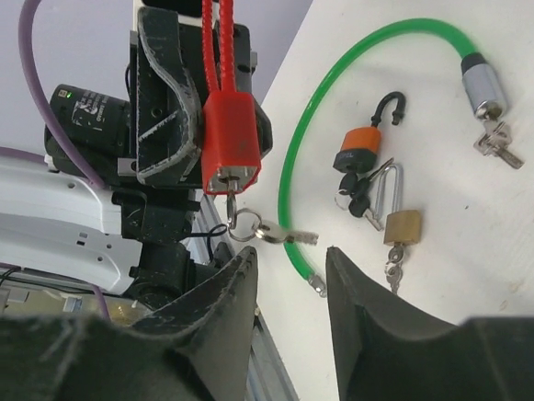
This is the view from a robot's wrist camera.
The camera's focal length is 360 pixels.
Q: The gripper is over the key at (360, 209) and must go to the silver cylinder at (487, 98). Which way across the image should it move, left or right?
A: right
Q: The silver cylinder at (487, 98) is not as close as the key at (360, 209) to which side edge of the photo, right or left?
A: left
